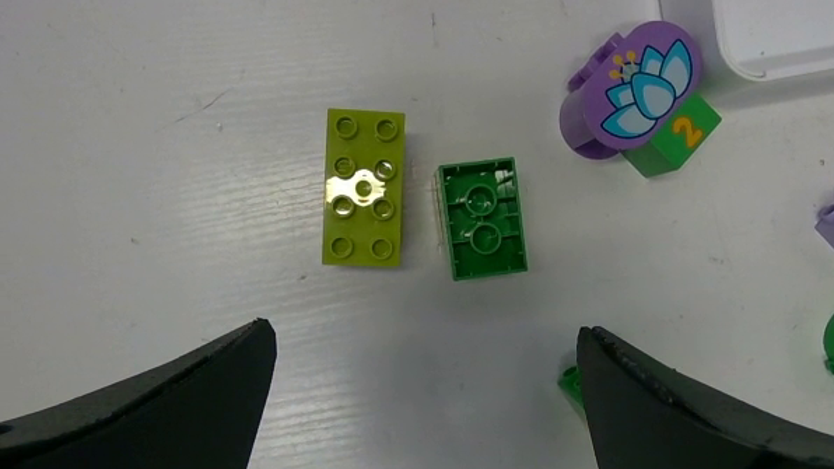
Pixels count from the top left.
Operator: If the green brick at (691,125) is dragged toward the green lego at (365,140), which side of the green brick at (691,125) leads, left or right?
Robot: Left.
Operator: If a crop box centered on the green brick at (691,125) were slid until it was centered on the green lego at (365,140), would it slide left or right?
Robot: Left.
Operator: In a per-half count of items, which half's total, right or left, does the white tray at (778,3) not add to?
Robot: Left.
